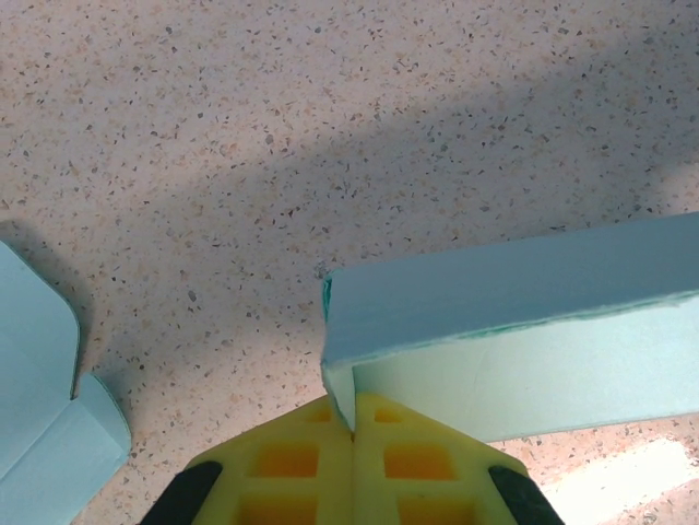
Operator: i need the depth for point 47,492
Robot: 19.5 cm.
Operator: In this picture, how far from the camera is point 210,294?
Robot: 20.4 cm.
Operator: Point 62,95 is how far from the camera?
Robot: 22.4 cm.
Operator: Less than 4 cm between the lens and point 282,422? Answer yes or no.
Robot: No.
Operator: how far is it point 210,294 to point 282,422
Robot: 13.9 cm.
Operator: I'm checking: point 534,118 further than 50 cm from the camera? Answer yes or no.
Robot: No.
